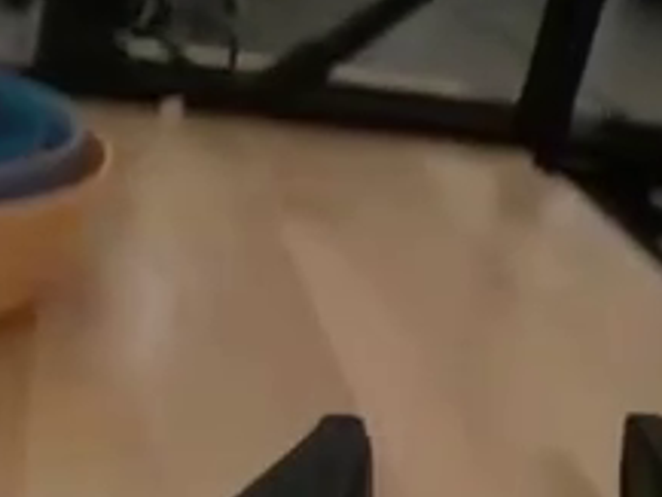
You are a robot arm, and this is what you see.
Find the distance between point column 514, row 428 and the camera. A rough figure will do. 42 cm
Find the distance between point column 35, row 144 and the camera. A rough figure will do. 44 cm
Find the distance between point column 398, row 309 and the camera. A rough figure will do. 51 cm
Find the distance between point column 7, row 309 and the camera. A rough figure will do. 42 cm
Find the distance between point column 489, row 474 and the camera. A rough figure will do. 39 cm
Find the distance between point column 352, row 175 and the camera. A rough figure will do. 68 cm
